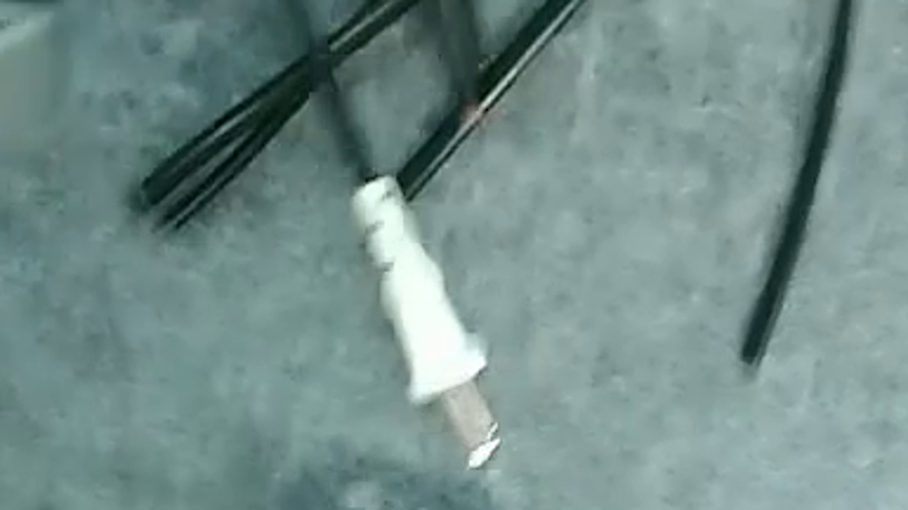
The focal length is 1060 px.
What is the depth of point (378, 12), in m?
0.195
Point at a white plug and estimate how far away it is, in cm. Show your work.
Location: (446, 357)
Edge pixels: (387, 178), (474, 465)
Size in pixels = √((474 − 387)² + (465 − 178)²) = 300 px
Real size ≈ 5.9 cm
Depth = focal length × real size / size in pixels = 1060 × 5.9 / 300 = 20.8 cm
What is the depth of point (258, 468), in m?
0.215
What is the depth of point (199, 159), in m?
0.202
